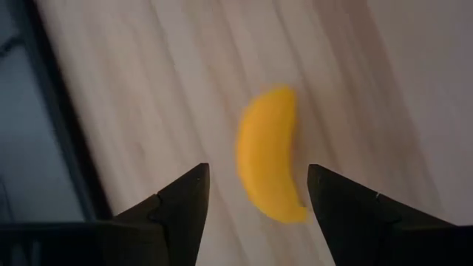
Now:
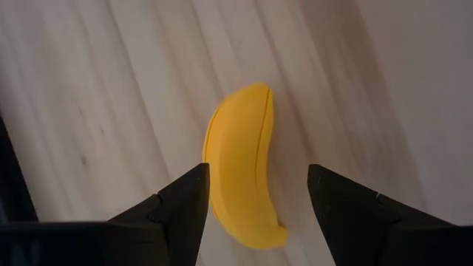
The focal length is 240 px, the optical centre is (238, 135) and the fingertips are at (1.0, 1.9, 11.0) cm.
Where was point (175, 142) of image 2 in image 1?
[213, 134]
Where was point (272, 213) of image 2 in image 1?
[294, 193]
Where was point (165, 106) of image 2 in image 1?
[204, 105]
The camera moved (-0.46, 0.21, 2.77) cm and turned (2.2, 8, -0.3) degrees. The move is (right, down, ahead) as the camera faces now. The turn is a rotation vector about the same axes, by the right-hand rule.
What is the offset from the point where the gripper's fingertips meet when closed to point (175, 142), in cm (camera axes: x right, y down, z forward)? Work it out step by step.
Same point in image 1: (213, 134)
Lens distortion: small
Without the rotation = (213, 134) rotated by (-2.2, -8, 0.3) degrees = (178, 143)
Disparity in x = 178 − 175 = 3 px, too small to triangulate
Estimated depth ≈ 16.1 cm
Right of the camera = (x − centre x) × depth ÷ focal length = (175 − 238) × 16.1 ÷ 240 = -4.2 cm
Down from the camera = (y − centre y) × depth ÷ focal length = (142 − 135) × 16.1 ÷ 240 = 0.5 cm
Offset = (right, down, depth) − fingertips = (-4.2, 0.5, 16.1) − (1.0, 1.9, 11.0) = (-5.2, -1.4, 5.1) cm
Would closing now pinch that exact spot? no
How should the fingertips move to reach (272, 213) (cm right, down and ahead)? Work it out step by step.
Same point in image 1: (294, 193)
Lens distortion: small
Without the rotation = (294, 193) rotated by (-2.2, -8, 0.3) degrees = (260, 202)
Disparity in x = 260 − 272 = -12 px
Pixels from centre = 260 − 238 = 22 px
Depth = (focal length × move right − pixels from centre × move ahead) ÷ disparity = (240 × (-0.46) − 22 × 2.77) ÷ (-12) = (-110.4 − 60.94) ÷ (-12) = -171.34 ÷ (-12) = 14.3 cm
Right of the camera = (x − centre x) × depth ÷ focal length = (272 − 238) × 14.3 ÷ 240 = 2.0 cm
Down from the camera = (y − centre y) × depth ÷ focal length = (213 − 135) × 14.3 ÷ 240 = 4.6 cm
Offset = (right, down, depth) − fingertips = (2.0, 4.6, 14.3) − (1.0, 1.9, 11.0) = (1.0, 2.7, 3.3) cm
Would closing now pinch that exact spot? no
